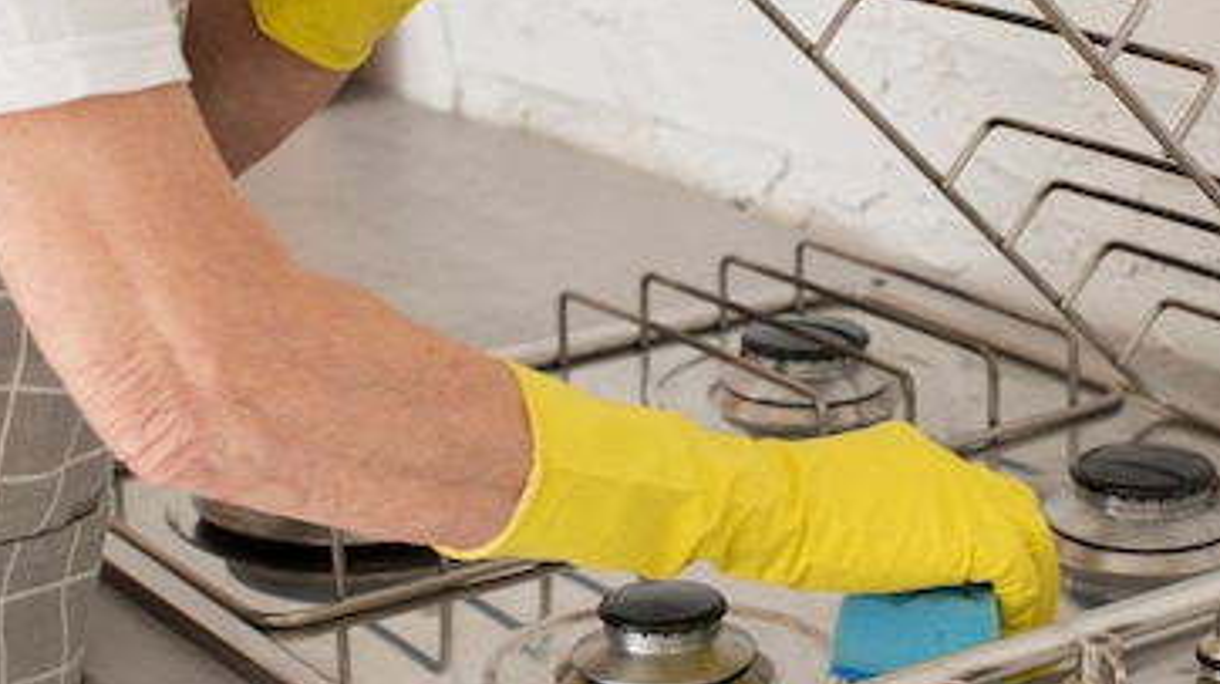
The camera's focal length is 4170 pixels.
### Please report the distance between the lens and the blue sponge at (908, 628). In cm, please.
Approximately 161 cm

### What depth does the camera see the black burner cap at (1144, 473) at? In cm, please.
Approximately 174 cm

### Please determine how far apart the yellow rubber glove at (770, 507) and the burner cap at (665, 658) are. In cm, please.
Approximately 8 cm

